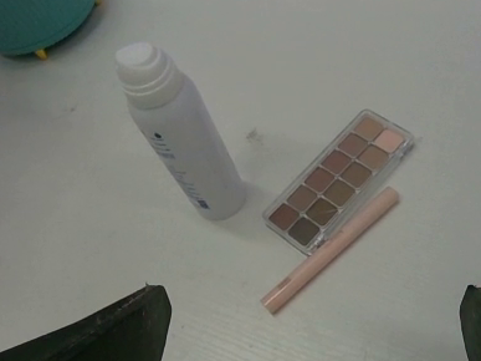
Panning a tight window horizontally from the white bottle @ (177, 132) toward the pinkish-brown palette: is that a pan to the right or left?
right
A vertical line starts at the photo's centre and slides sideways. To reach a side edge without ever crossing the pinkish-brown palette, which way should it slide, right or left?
left
